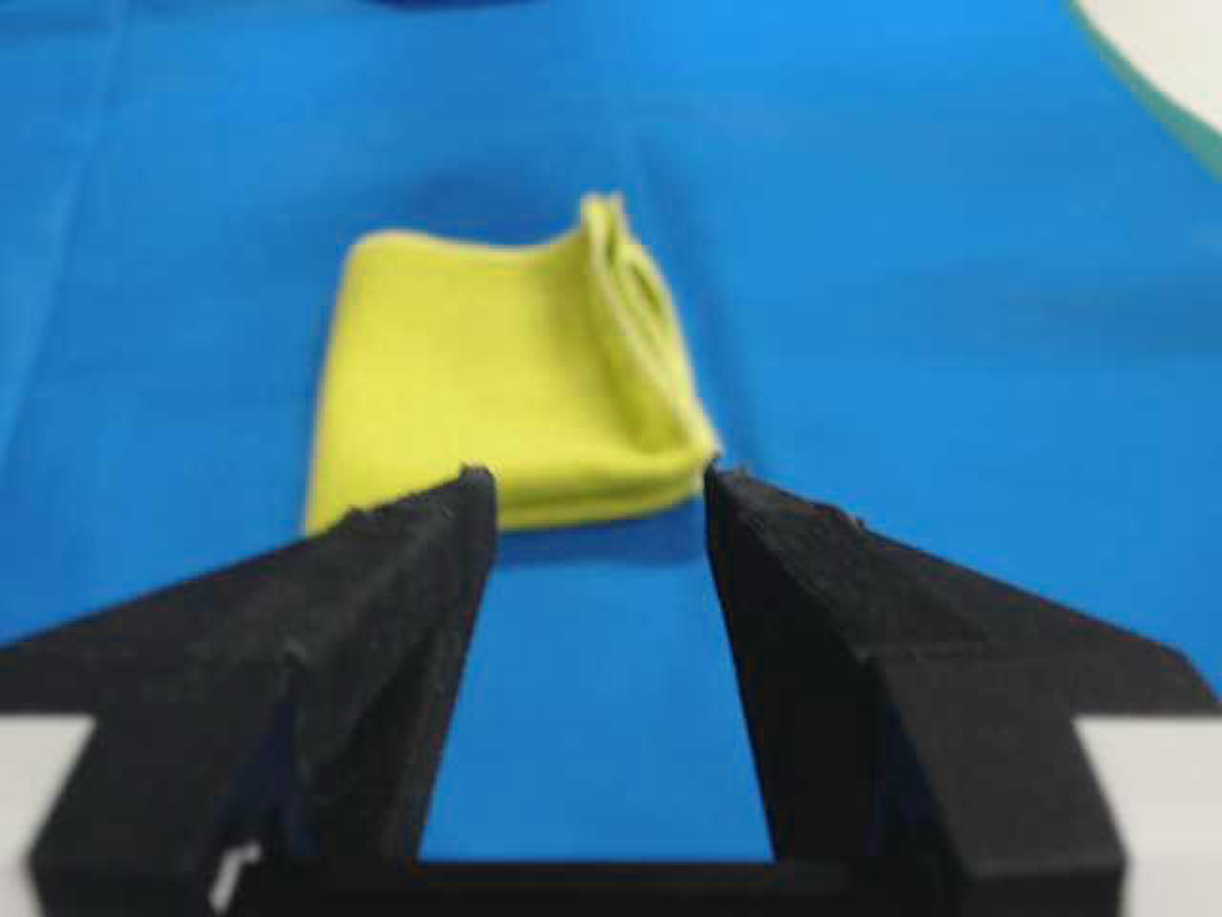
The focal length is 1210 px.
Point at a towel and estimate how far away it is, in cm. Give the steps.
Position in the image: (501, 379)
Edges: (320, 394), (681, 348)
Size in pixels = sqrt((681 - 320)^2 + (394 - 348)^2) = 364 px
Actual size ≈ 13.3 cm
Distance = focal length * actual size / size in pixels = 1210 * 13.3 / 364 = 44.2 cm
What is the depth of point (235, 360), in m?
0.480
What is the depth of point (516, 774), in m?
0.361
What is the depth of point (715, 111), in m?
0.555
